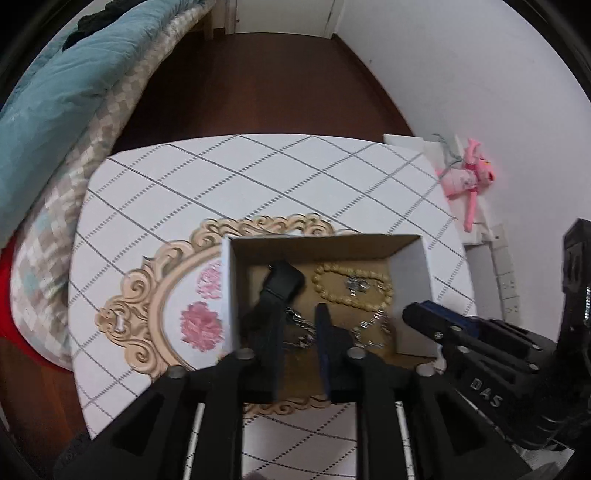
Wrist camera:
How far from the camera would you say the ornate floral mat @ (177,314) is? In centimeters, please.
It's about 20.0 cm away.
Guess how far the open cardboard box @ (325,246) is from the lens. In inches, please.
It's roughly 7.7 in from the lens.
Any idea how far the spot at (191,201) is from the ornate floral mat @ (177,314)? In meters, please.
That's roughly 0.127 m.
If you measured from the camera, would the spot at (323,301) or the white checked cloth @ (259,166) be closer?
That's the spot at (323,301).
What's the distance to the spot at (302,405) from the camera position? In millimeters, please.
About 193 mm from the camera.
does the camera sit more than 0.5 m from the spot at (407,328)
no
